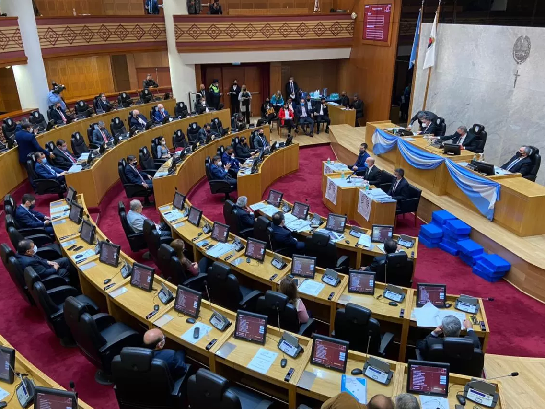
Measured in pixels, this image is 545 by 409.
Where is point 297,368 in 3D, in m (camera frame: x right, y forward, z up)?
(0.25, 4.29, -1.59)

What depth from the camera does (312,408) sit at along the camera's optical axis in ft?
13.4

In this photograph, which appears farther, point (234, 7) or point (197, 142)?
point (234, 7)

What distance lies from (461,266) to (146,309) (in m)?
5.61

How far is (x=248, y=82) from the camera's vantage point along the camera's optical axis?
19.7m

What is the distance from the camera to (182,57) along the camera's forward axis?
55.4 feet

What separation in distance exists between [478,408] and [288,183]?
873 centimetres

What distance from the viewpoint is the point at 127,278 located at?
575 cm

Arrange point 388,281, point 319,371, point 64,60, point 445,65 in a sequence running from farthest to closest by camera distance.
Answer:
point 64,60
point 445,65
point 388,281
point 319,371

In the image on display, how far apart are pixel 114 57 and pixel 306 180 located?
13133mm

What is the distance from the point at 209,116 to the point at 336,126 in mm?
4658

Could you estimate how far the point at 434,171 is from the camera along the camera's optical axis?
10075 millimetres

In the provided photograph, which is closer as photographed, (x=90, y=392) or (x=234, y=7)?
(x=90, y=392)

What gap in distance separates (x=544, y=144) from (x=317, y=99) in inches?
344

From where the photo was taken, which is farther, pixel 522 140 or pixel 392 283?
pixel 522 140

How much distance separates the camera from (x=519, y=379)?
524cm

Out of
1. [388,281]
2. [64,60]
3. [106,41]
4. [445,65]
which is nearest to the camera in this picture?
[388,281]

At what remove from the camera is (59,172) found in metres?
9.78

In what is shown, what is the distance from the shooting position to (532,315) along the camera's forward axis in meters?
6.62

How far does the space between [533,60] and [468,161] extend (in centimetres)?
306

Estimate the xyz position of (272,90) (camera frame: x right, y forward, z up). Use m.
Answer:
(0.00, 19.71, 5.08)

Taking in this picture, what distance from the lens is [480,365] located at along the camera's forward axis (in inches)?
177

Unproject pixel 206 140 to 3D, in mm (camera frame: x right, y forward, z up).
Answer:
(-1856, 12324, 1802)
